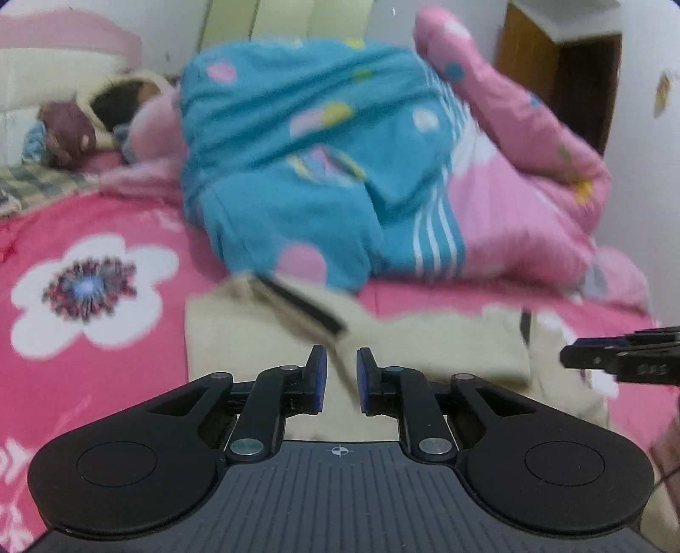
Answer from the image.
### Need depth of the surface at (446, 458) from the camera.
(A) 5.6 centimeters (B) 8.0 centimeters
A

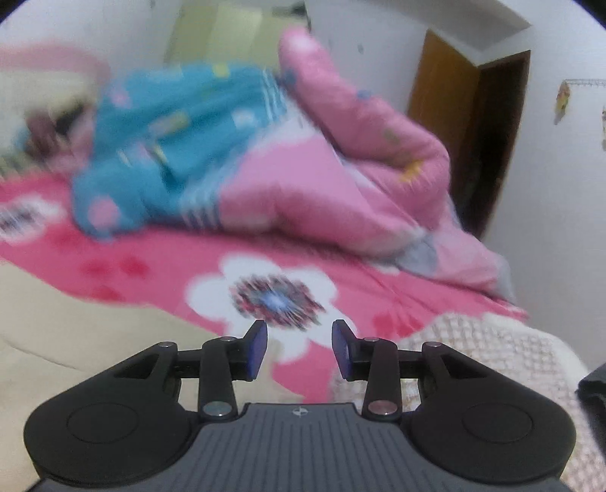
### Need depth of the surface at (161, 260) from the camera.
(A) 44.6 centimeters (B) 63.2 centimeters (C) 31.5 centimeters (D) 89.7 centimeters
A

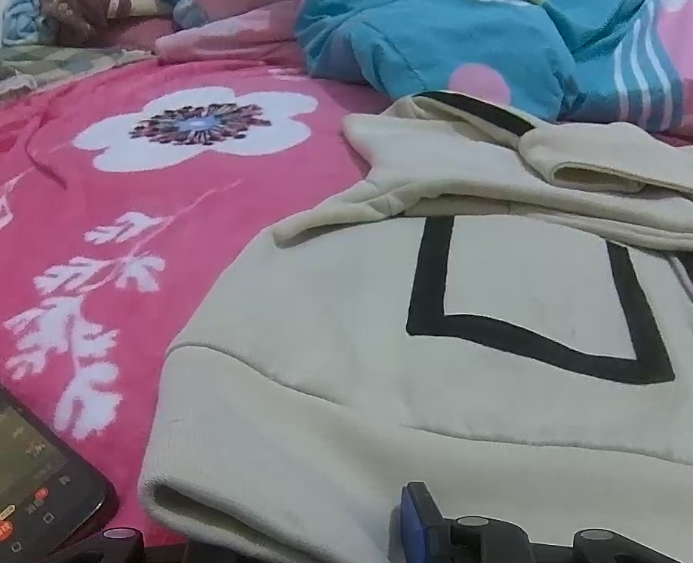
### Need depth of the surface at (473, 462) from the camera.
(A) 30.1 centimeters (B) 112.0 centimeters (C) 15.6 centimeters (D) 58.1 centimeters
C

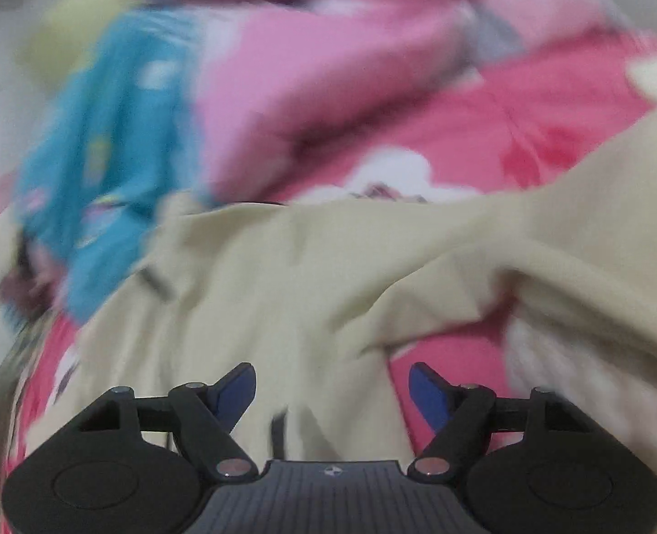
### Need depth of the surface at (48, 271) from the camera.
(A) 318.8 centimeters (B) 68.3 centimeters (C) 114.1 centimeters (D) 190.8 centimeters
B

